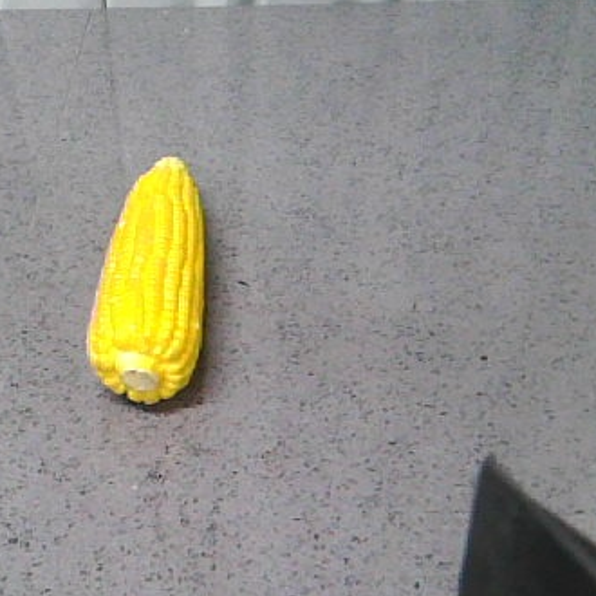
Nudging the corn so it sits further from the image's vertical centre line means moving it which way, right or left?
left
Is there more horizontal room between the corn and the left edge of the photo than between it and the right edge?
no
